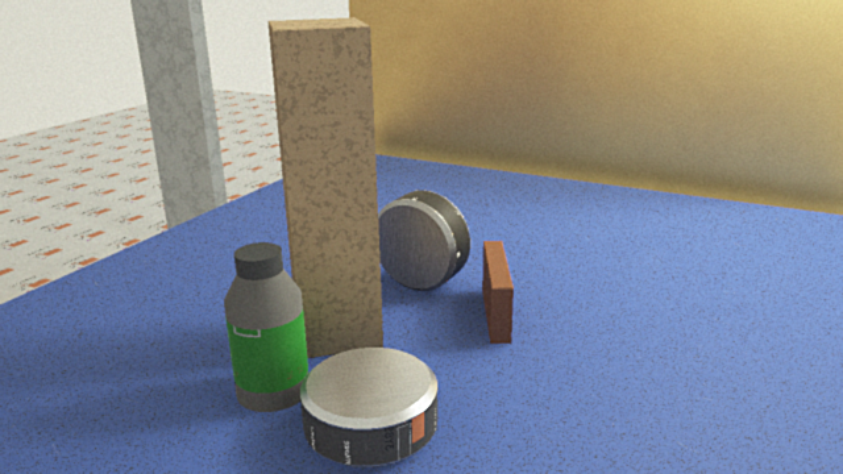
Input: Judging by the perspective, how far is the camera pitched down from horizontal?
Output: Approx. 22°
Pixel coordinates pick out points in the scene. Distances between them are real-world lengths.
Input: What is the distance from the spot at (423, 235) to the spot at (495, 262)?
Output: Approx. 7.0 cm
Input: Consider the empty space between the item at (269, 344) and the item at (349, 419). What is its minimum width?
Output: Approx. 1.4 cm
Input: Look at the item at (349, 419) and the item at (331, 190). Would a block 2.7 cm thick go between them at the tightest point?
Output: Yes
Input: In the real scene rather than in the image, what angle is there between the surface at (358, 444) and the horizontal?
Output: Approx. 90°
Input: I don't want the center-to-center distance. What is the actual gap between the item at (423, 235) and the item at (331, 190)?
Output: Approx. 4.9 cm
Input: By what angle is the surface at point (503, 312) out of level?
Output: Approx. 90°
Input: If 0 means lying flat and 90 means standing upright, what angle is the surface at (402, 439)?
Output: Approx. 90°
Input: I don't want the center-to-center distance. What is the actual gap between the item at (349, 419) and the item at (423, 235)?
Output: Approx. 13.6 cm
